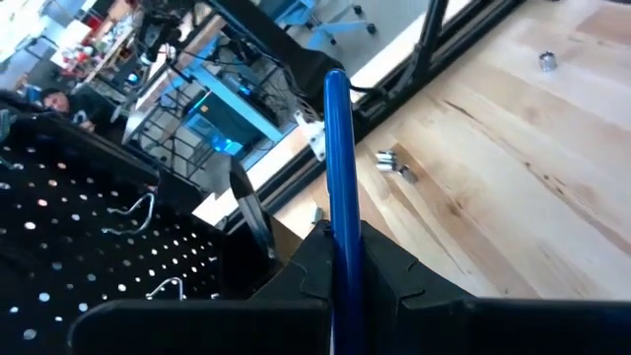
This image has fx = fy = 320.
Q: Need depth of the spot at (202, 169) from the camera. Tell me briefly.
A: Somewhere near 2908 mm.
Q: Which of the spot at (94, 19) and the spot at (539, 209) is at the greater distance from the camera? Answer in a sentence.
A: The spot at (94, 19) is farther.
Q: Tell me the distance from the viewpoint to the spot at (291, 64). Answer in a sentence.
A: I'd say 470 mm.
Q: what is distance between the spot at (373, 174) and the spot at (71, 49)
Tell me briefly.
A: Looks like 5046 mm.
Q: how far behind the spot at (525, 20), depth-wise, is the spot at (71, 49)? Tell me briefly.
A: Approximately 3546 mm.
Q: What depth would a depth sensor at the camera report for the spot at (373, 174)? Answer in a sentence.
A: It's roughly 515 mm from the lens.
